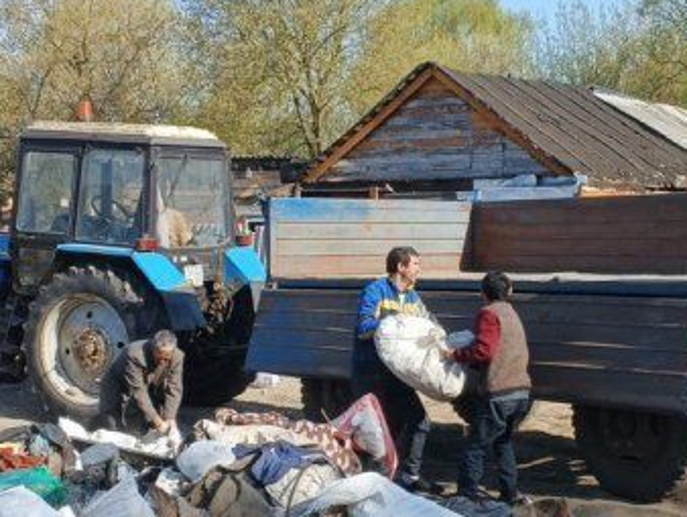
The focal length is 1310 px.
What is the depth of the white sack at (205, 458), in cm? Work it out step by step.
Edge pixels: (178, 472), (233, 444)
Physical span ≈ 32.6 cm
Span in the image = √((233 − 178)² + (472 − 444)²) = 62 px
Depth = focal length × physical span / span in the image = 1310 × 32.6 / 62 = 688.8 cm
